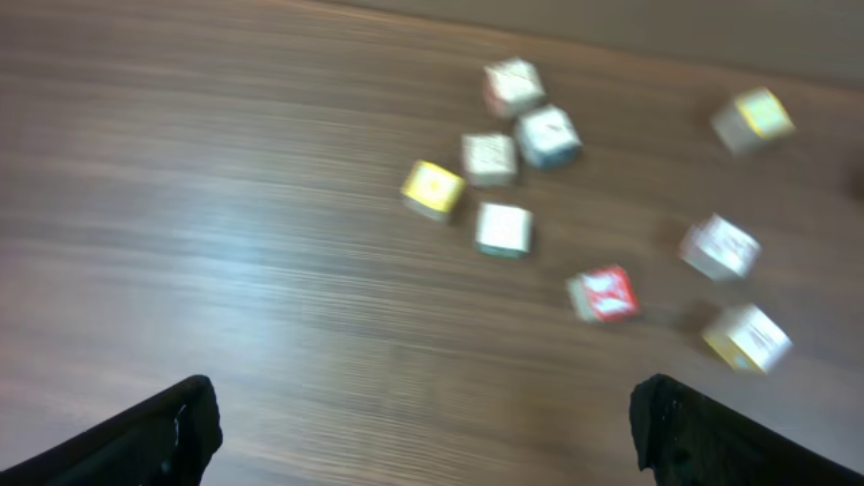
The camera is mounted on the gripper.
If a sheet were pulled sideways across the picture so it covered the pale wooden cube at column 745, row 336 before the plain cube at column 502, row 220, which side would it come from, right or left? right
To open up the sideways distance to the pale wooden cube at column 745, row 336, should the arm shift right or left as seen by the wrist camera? left
